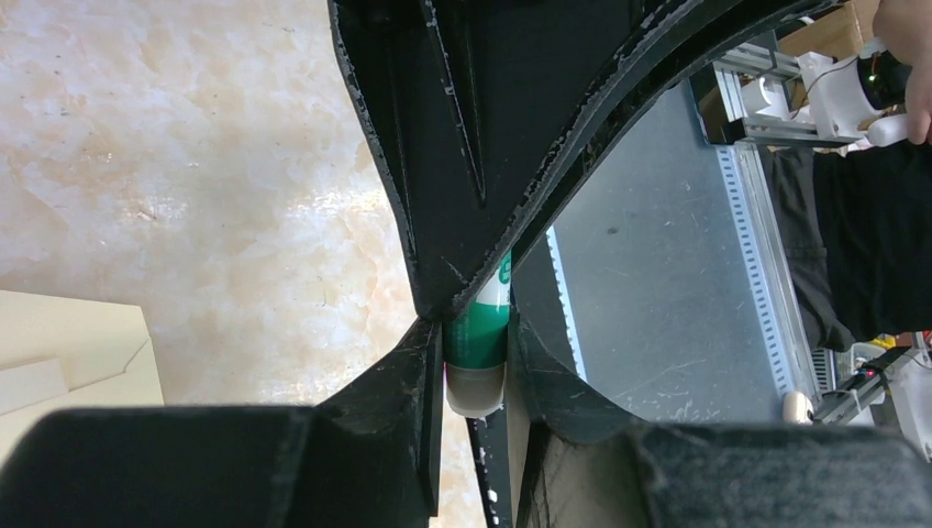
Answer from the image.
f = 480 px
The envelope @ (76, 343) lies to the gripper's left.
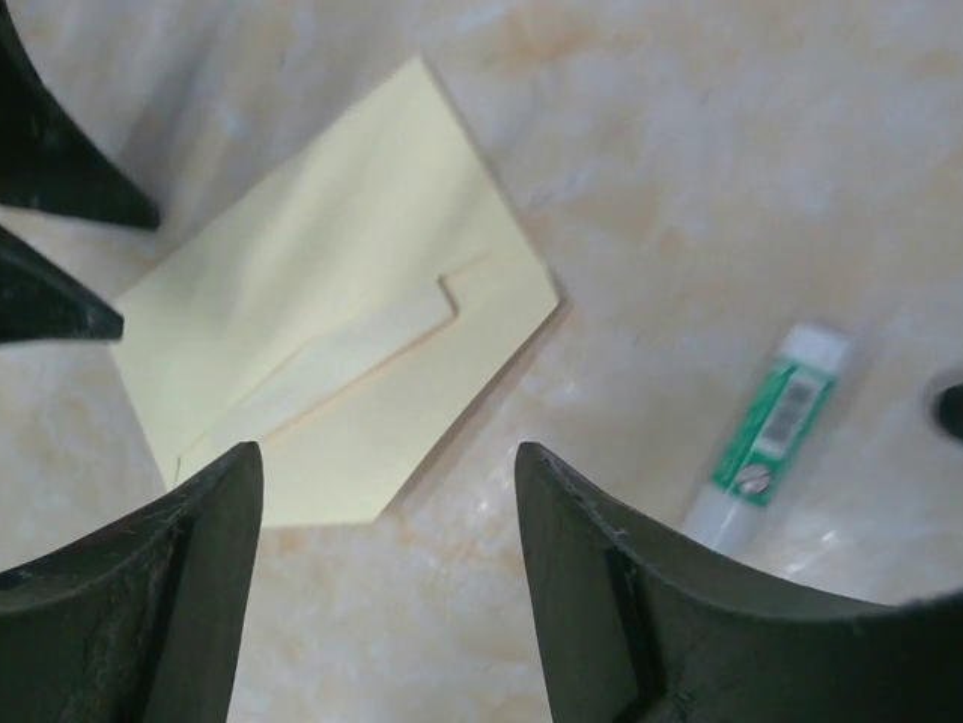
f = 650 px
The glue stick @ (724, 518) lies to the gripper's right.
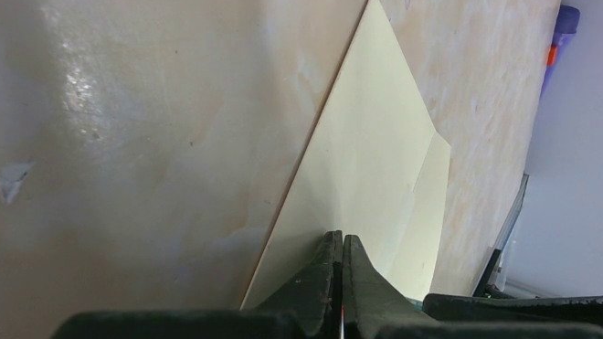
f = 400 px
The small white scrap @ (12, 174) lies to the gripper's left.
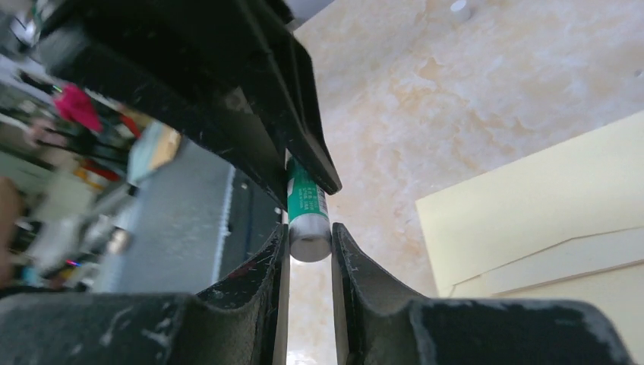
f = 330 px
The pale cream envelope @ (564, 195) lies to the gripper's right.
